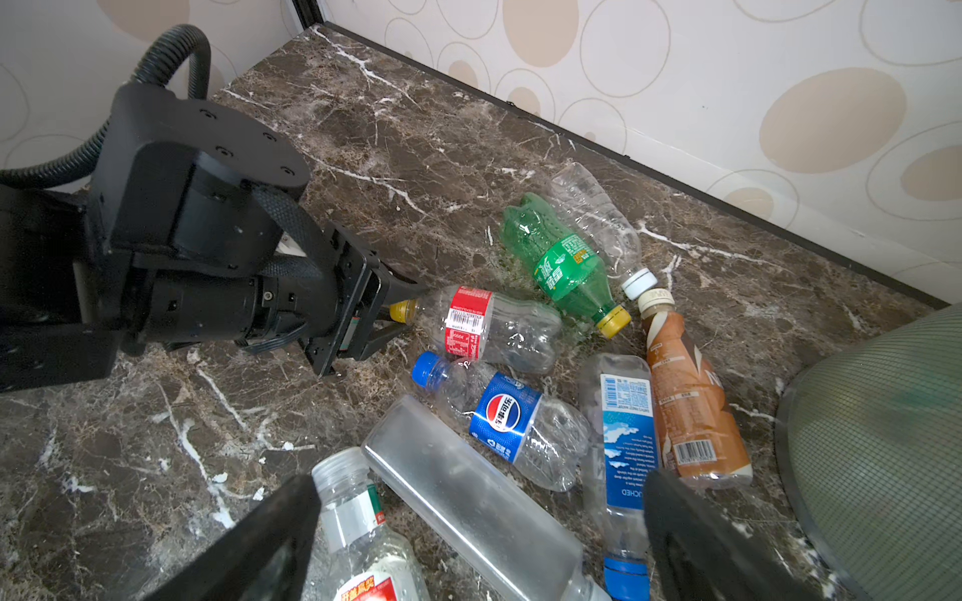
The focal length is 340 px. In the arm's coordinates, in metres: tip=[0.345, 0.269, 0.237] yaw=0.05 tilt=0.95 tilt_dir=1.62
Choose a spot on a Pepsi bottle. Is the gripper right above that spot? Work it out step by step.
Pepsi bottle: at (510, 416)
Going straight down, the gripper lands at: (477, 488)
Gap right in the picture ≈ 0.025 m
Gap up in the picture ≈ 0.046 m
Picture right, in the arm's axes = (cos(yaw), sin(yaw)) = (cos(0.05), sin(0.05)) = (0.999, 0.050)
Picture up, in the arm's axes = (-sin(yaw), cos(yaw)) = (-0.050, 0.999)
Move = gap right × picture right + gap up × picture up = 0.025 × (0.999, 0.050) + 0.046 × (-0.050, 0.999) = (0.023, 0.047) m
New position = tip + move = (0.345, 0.269) + (0.023, 0.047) = (0.368, 0.316) m
Distance to move = √(0.023² + 0.047²) = 0.052 m
Lined up (within 0.02 m)? 0.052 ≥ 0.02, so no
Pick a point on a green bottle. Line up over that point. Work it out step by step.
Green bottle: at (562, 266)
Going straight down, the gripper lands at: (477, 488)
Gap right in the picture ≈ 0.082 m
Gap up in the picture ≈ 0.172 m
Picture right, in the arm's axes = (cos(yaw), sin(yaw)) = (cos(0.05), sin(0.05)) = (0.999, 0.050)
Picture up, in the arm's axes = (-sin(yaw), cos(yaw)) = (-0.050, 0.999)
Move = gap right × picture right + gap up × picture up = 0.082 × (0.999, 0.050) + 0.172 × (-0.050, 0.999) = (0.073, 0.176) m
New position = tip + move = (0.345, 0.269) + (0.073, 0.176) = (0.418, 0.445) m
Distance to move = √(0.073² + 0.176²) = 0.191 m
Lined up to begin with (within 0.02 m)? 0.191 ≥ 0.02, so no
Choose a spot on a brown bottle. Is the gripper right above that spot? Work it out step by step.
Brown bottle: at (687, 401)
Going straight down, the gripper lands at: (477, 488)
Gap right in the picture ≈ 0.168 m
Gap up in the picture ≈ 0.056 m
Picture right, in the arm's axes = (cos(yaw), sin(yaw)) = (cos(0.05), sin(0.05)) = (0.999, 0.050)
Picture up, in the arm's axes = (-sin(yaw), cos(yaw)) = (-0.050, 0.999)
Move = gap right × picture right + gap up × picture up = 0.168 × (0.999, 0.050) + 0.056 × (-0.050, 0.999) = (0.165, 0.064) m
New position = tip + move = (0.345, 0.269) + (0.165, 0.064) = (0.510, 0.333) m
Distance to move = √(0.165² + 0.064²) = 0.177 m
Lined up (within 0.02 m)? 0.177 ≥ 0.02, so no
